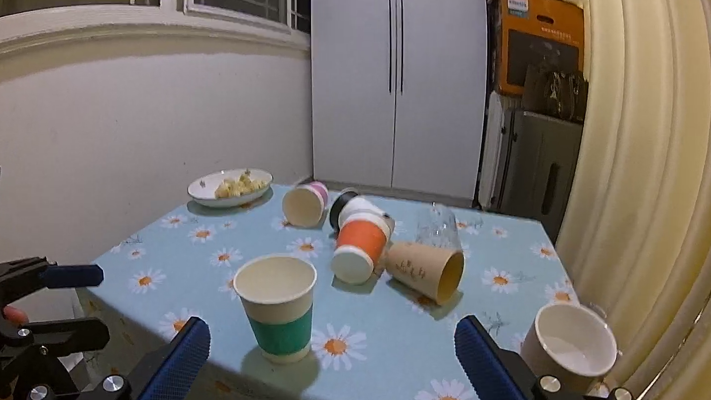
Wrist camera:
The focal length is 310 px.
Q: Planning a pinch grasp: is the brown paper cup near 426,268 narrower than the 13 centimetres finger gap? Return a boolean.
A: True
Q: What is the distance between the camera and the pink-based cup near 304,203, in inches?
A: 21.2
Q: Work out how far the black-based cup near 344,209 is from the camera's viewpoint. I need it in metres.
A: 0.486
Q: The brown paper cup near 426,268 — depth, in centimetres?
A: 34.7
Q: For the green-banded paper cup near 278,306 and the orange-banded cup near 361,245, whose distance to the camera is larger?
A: orange-banded cup
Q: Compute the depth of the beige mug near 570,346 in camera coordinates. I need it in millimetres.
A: 235
